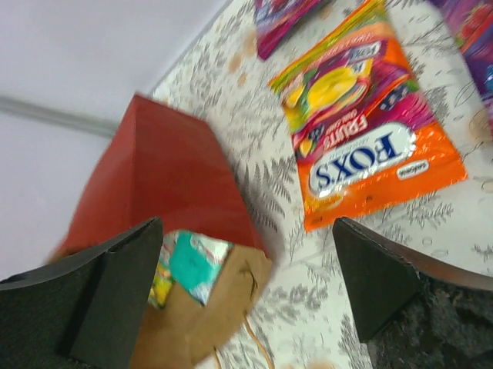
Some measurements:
Operator: If the photo were rotated 90 degrees clockwise, would the purple pouch located at (467,18) appear above or below the orange candy pouch located at (373,150)?
Robot: Below.
Operator: If the picture were rotated 270 degrees clockwise, would the purple pouch located at (467,18) appear below or above the orange candy pouch located at (373,150)?
Robot: Above.
Operator: Trimming the picture strip by strip from its top, does the purple pouch located at (467,18) survive longer than the orange candy pouch located at (373,150)?
Robot: No.
